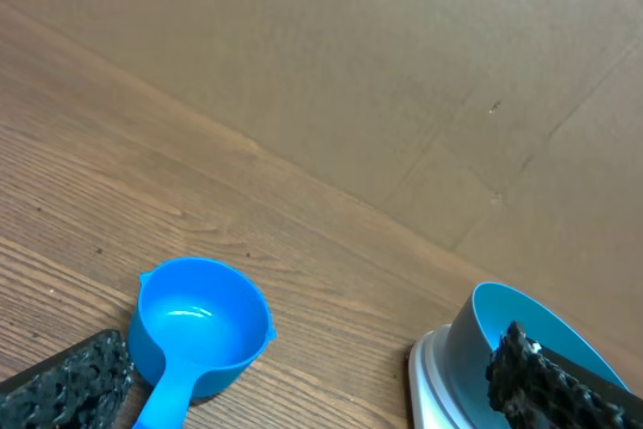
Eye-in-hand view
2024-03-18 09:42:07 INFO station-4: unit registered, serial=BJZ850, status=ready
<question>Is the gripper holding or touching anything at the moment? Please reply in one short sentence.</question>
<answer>The right finger reaches into a blue container, but nothing appears to be gripped between the two fingers.</answer>
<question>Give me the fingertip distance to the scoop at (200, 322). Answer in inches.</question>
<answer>7.9in</answer>
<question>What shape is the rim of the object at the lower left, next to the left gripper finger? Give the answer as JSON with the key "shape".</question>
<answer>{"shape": "round"}</answer>
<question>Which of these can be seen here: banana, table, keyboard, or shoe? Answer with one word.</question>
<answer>Table</answer>
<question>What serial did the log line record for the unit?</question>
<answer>Serial BJZ850</answer>
